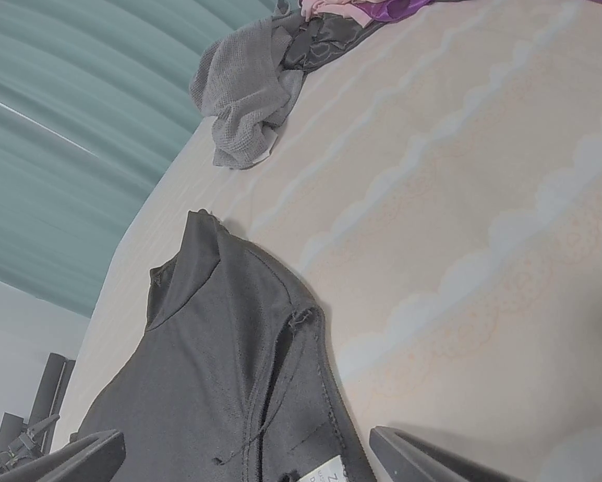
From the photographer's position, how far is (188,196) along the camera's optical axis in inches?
20.14

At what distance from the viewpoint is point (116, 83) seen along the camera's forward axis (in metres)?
1.185

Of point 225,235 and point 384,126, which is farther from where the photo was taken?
point 225,235

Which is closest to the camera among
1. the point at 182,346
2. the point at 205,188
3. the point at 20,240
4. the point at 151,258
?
the point at 182,346

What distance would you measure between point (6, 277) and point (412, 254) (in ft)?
9.928

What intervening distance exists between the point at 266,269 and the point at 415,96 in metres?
0.164

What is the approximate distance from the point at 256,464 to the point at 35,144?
2055 millimetres

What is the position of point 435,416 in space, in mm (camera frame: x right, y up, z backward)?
(52, -59, -82)

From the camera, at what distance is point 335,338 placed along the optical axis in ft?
0.424

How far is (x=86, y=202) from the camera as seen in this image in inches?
59.18

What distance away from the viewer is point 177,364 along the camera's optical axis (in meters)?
0.200

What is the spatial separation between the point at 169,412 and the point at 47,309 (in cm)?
276.6

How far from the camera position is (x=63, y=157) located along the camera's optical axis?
1292 millimetres

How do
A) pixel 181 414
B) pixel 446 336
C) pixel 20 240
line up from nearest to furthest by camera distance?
pixel 446 336 → pixel 181 414 → pixel 20 240

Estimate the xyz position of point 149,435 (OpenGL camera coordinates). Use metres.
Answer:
(-0.129, -0.168, -0.172)

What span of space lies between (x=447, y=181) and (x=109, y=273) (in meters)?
1.322

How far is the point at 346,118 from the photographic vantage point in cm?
23.9

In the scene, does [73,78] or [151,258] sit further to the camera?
[73,78]

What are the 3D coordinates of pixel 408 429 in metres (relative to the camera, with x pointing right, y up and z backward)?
(0.043, -0.066, -0.084)

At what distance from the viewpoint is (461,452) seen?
0.069 m

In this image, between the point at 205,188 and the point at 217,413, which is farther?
the point at 205,188

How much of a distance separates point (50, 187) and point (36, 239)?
1.773ft

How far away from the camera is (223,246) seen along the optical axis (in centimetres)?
22.2
